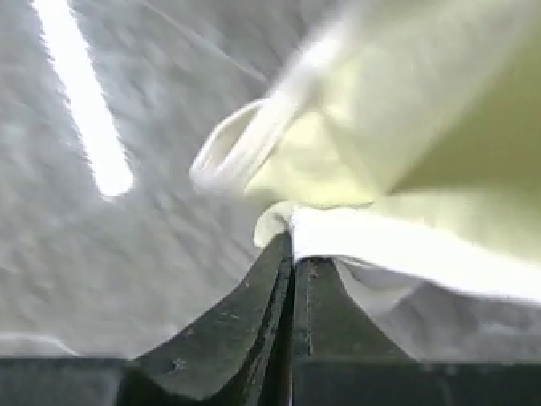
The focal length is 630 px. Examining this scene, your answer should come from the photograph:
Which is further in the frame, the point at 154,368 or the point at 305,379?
the point at 154,368

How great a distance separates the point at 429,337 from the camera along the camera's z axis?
311 mm

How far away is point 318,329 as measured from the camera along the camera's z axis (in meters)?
0.091

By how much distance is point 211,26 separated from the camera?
33.6 centimetres

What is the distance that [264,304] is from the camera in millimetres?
103

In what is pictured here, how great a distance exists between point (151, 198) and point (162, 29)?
0.297 feet

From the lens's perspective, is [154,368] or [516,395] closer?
[516,395]

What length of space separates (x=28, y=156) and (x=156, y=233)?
81mm

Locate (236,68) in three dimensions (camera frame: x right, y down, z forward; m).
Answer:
(-0.018, -0.071, 0.333)

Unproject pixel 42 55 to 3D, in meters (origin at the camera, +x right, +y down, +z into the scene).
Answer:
(-0.122, -0.080, 0.345)

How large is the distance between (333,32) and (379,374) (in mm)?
312

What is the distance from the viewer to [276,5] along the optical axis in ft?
1.094

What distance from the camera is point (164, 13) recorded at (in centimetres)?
34.0

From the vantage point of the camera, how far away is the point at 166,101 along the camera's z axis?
33.5 centimetres

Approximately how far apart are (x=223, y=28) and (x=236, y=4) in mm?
15

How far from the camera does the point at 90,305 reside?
0.330 meters

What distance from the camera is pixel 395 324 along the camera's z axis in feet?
1.028

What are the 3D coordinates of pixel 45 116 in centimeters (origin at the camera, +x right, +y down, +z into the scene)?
(-11.9, -4.6, 34.2)

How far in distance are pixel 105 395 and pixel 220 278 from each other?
0.292 m

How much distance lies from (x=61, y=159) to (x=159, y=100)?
6.0 centimetres
